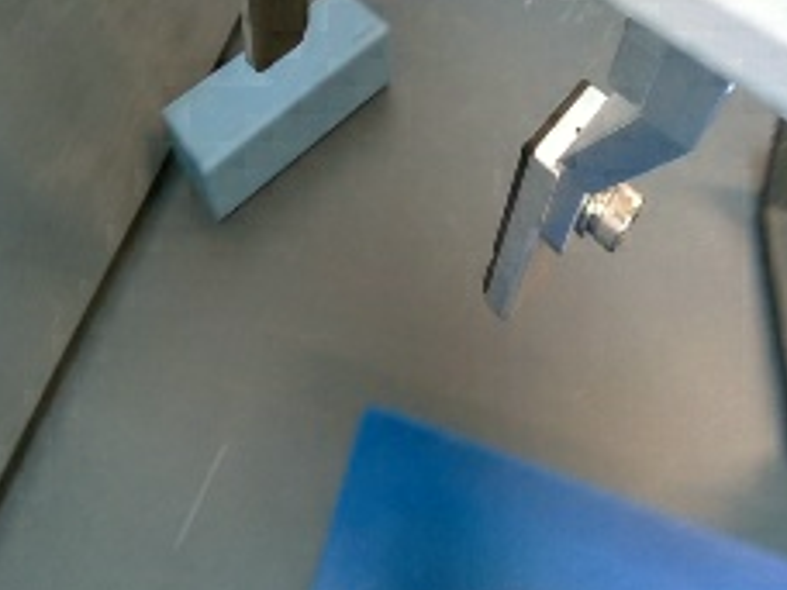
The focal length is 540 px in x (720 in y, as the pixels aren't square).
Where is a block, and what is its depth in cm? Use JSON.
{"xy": [239, 129], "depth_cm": 22.7}
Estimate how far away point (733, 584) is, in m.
0.112
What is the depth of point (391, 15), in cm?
29.7
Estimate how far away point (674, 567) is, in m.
0.114
